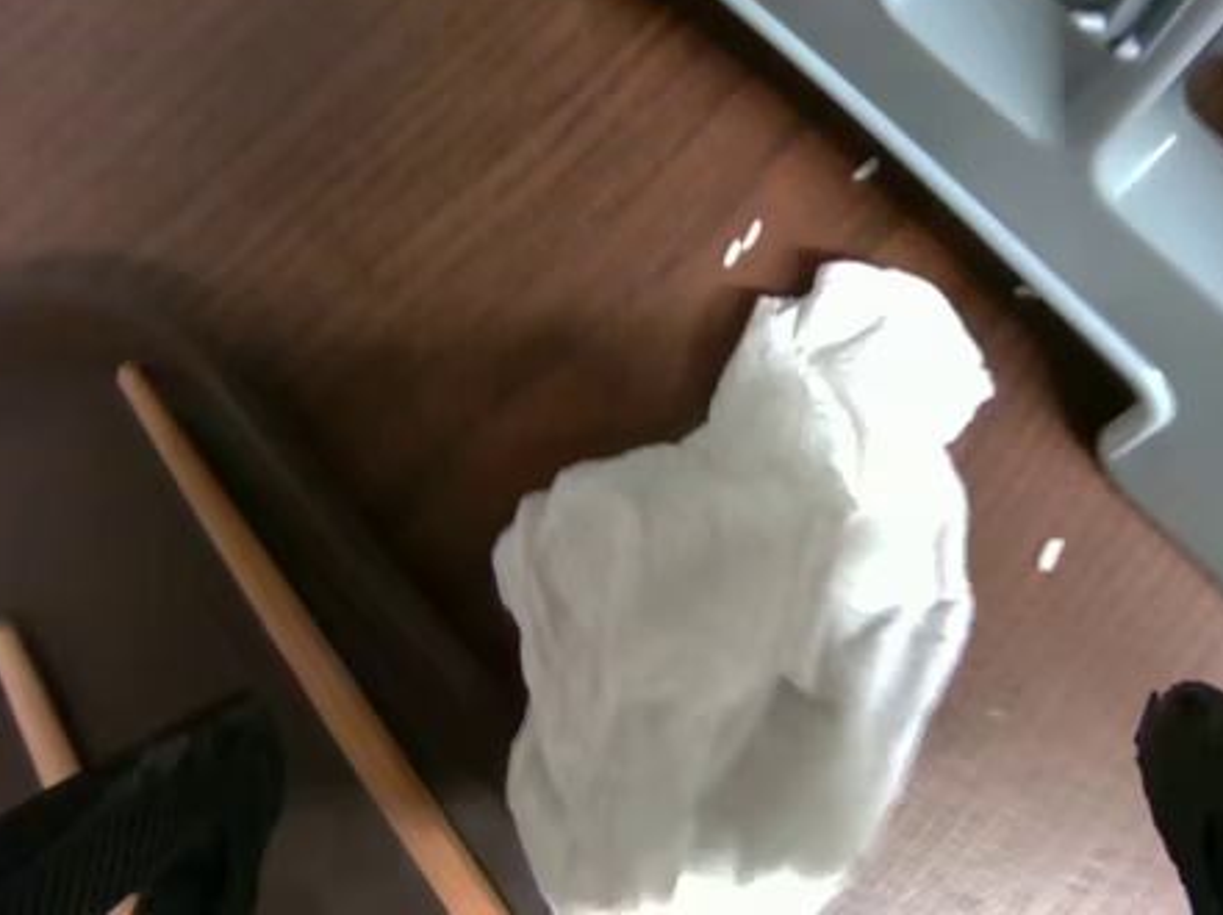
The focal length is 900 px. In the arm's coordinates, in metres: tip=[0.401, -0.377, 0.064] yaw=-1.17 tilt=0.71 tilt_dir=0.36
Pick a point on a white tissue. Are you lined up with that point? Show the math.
White tissue: pixel (739, 597)
Where the gripper would land if lowered straight down: (700, 712)
Offset right in the picture ≈ 0.006 m
Offset up in the picture ≈ 0.016 m
Picture right, in the arm's axes = (cos(yaw), sin(yaw)) = (cos(-1.17), sin(-1.17)) = (0.390, -0.921)
Picture up, in the arm's axes = (-sin(yaw), cos(yaw)) = (0.921, 0.390)
Move = offset right × picture right + offset up × picture up = 0.006 × (0.390, -0.921) + 0.016 × (0.921, 0.390) = (0.017, 0.001) m
Target = tip + move = (0.401, -0.377) + (0.017, 0.001) = (0.418, -0.376) m
Distance to move = √(0.017² + 0.001²) = 0.017 m
Lined up (within 0.02 m)? 0.017 < 0.02, so yes
